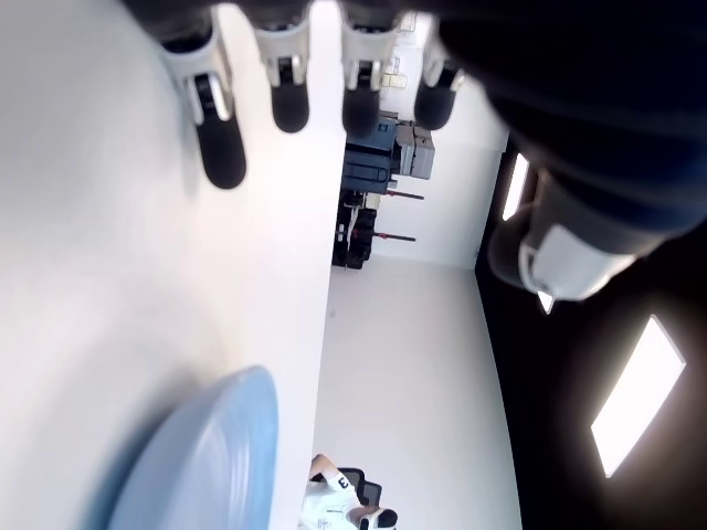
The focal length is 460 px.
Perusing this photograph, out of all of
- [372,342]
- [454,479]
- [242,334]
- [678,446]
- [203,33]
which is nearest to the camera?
[203,33]

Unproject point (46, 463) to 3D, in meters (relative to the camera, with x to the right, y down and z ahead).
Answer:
(-0.066, 0.041, 0.074)

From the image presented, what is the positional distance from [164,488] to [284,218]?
9.08 inches

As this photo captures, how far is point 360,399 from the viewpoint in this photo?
3844 millimetres

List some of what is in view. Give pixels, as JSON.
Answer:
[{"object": "plate", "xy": [209, 463]}]

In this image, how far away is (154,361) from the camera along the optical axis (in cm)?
13.1

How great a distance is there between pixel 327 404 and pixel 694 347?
9.406ft

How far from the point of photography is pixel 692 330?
7.401 ft

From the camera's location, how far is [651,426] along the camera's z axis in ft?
7.157

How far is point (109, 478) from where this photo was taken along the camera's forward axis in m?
0.103

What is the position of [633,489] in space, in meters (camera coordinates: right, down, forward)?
(1.917, 1.465, 2.366)

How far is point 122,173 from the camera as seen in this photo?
0.096 meters

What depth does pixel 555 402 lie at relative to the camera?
3.557 metres

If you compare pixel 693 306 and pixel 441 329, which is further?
pixel 441 329

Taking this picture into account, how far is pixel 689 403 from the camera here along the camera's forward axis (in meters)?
2.137

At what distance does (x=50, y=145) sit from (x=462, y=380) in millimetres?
4466

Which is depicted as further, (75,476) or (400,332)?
(400,332)

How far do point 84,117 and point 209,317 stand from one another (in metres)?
0.117
